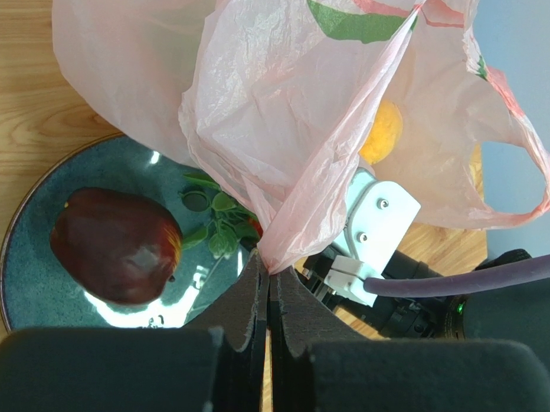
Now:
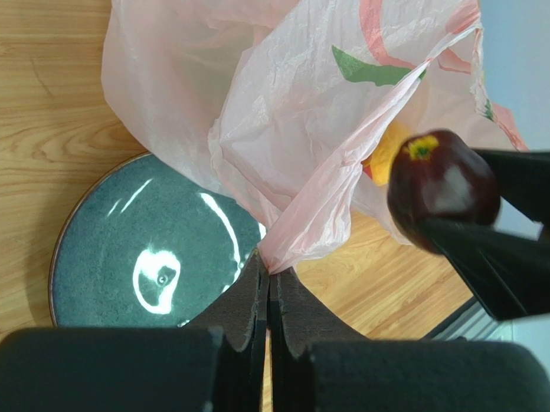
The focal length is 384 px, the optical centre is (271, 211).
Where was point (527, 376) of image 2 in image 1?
on the gripper
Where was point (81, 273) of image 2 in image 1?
[36, 272]
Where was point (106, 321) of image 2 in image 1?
[69, 321]
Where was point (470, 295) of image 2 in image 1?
hidden
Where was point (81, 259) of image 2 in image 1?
[35, 256]
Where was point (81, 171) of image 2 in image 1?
[32, 161]
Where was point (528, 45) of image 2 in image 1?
[522, 12]
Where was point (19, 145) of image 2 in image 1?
out of view
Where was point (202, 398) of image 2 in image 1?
on the gripper
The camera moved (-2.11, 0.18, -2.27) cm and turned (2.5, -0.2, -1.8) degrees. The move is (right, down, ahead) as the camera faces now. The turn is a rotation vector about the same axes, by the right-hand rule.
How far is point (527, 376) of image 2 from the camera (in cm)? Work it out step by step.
Match in image 1: it moves with the camera, so can't triangulate
Depth by eye ~ 3.2 cm
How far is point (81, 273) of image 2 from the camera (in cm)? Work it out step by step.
Match in image 1: (36, 272)
Lens distortion: small
Without the rotation = (36, 272) rotated by (-2.5, 0.2, 1.8) degrees = (34, 282)
Shift in x = 34 - 81 = -47 px
Pixels from centre = 34 - 271 = -237 px
Depth = (focal length * move right - pixels from centre * move ahead) / shift = (384 * (-2.11) - (-237) * (-2.27)) / (-47) = (-810.24 - 537.99) / (-47) = -1348.23 / (-47) = 28.7 cm
